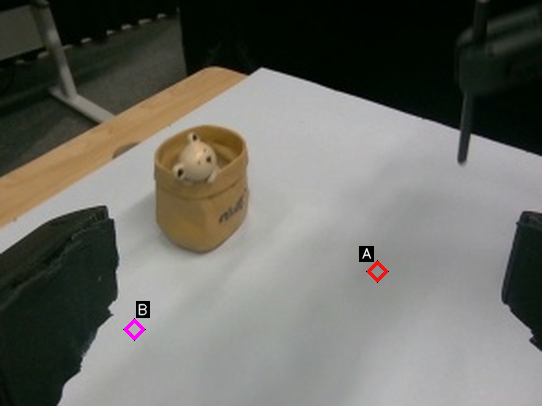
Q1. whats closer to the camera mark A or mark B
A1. Mark B.

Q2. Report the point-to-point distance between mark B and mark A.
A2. About 19.7 centimetres.

